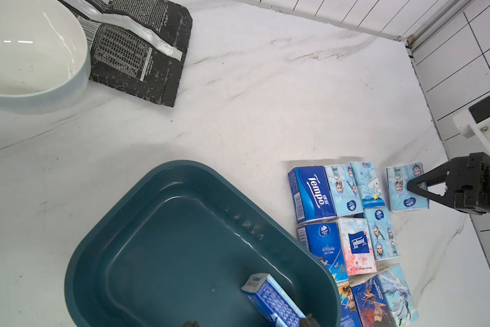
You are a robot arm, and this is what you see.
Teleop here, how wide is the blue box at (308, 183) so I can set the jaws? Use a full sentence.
The real width of the blue box at (308, 183) is roughly 5.3 centimetres.

